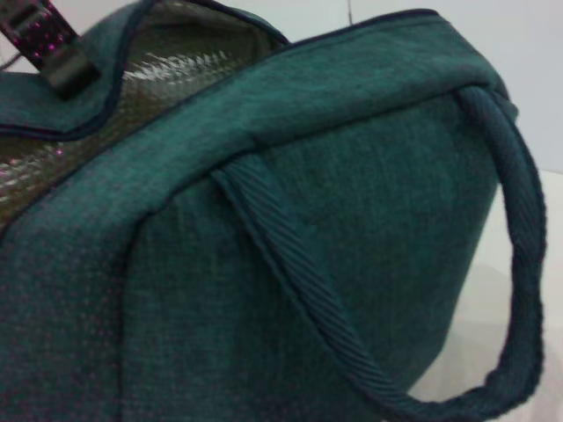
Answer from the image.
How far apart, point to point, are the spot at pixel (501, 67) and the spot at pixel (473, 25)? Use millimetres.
49
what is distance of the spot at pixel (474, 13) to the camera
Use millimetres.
501
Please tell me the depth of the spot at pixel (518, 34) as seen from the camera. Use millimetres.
471
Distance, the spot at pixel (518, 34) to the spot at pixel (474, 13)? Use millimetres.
51
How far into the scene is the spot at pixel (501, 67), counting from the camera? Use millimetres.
496
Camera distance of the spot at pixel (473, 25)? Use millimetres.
507
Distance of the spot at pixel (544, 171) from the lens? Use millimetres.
485
